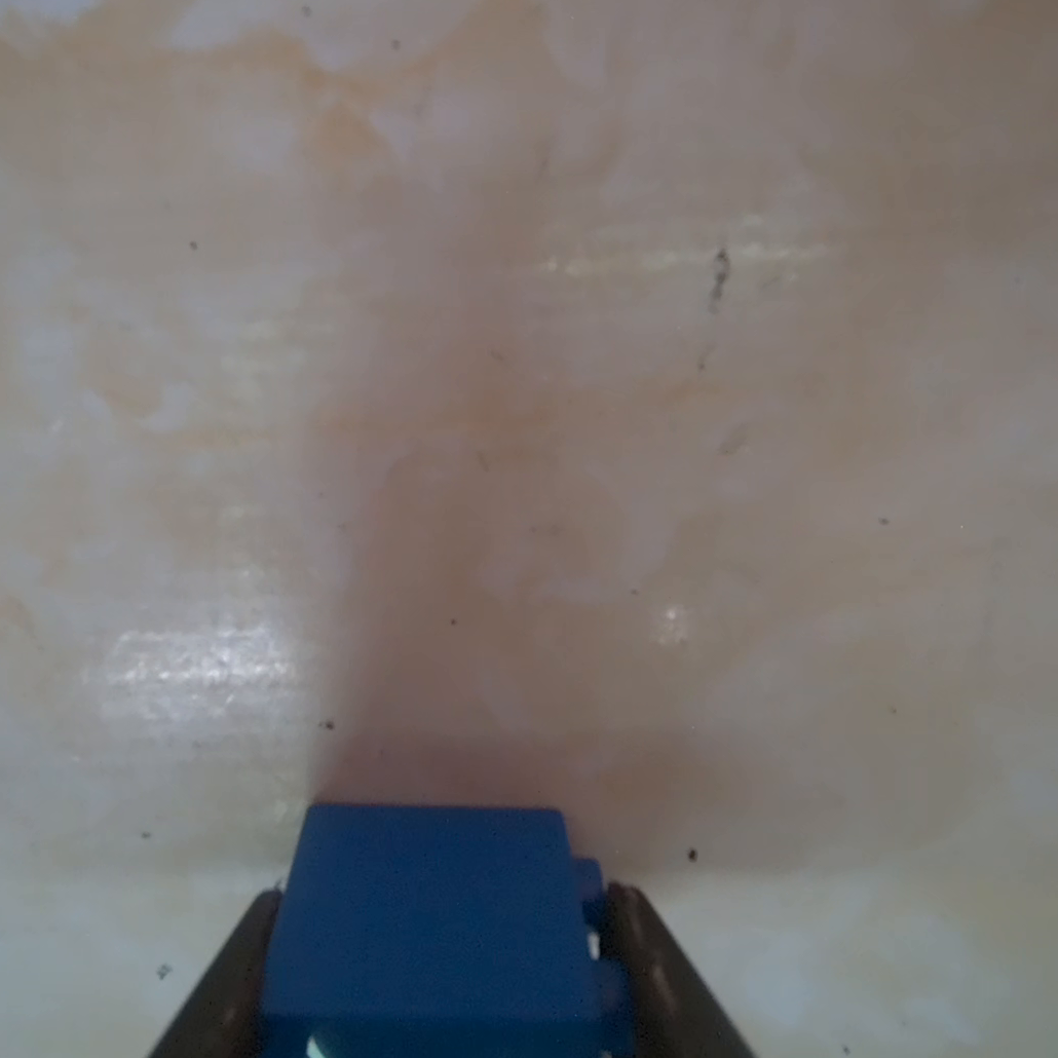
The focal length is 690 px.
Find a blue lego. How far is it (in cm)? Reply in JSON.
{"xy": [445, 1009], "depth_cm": 7.5}
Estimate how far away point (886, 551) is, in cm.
9.0
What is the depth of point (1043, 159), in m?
0.076
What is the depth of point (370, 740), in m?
0.101
